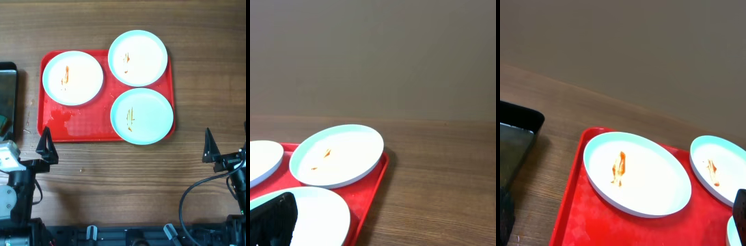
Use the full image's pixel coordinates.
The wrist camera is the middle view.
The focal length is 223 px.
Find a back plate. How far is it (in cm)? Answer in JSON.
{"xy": [337, 155], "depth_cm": 45.2}
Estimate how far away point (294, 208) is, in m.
0.095
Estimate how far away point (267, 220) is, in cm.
7.5
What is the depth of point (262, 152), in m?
0.494
